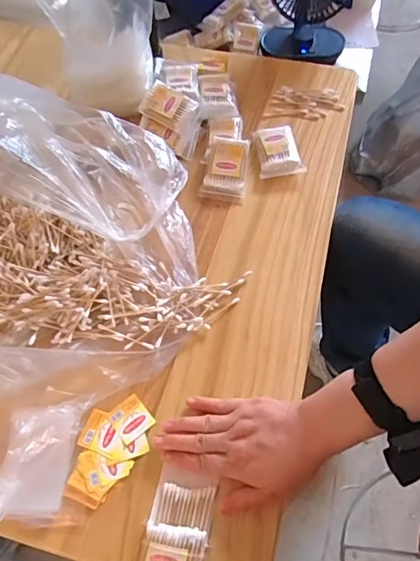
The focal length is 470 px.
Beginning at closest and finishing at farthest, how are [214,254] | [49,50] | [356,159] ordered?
[214,254], [49,50], [356,159]

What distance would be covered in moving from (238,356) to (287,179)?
0.890 feet

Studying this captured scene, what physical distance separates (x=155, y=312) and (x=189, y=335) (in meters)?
0.048

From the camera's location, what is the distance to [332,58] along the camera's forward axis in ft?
2.746

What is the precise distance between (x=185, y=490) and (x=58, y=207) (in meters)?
0.347

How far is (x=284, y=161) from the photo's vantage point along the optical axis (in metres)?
0.666

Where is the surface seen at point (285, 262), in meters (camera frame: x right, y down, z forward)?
(0.097, -0.024, 0.602)

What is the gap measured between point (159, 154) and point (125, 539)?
438mm

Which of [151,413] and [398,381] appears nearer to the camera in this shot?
[398,381]

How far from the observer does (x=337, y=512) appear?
0.902m

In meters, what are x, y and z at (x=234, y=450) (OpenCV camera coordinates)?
(0.025, 0.170, 0.470)

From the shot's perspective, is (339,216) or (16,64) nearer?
(339,216)

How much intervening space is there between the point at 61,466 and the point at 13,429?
0.212 ft

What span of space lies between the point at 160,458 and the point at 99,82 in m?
0.528

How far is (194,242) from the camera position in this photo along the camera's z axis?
61.6 centimetres

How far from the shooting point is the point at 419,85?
118.6cm

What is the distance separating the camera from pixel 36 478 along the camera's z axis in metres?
0.493

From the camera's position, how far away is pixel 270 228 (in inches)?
24.89

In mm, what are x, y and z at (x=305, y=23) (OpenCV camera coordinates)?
(167, -445, 806)

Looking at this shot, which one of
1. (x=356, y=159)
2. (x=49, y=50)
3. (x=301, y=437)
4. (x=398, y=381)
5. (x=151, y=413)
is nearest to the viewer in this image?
(x=398, y=381)

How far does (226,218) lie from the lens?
641mm

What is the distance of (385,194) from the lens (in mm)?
1259

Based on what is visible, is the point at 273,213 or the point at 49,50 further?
the point at 49,50
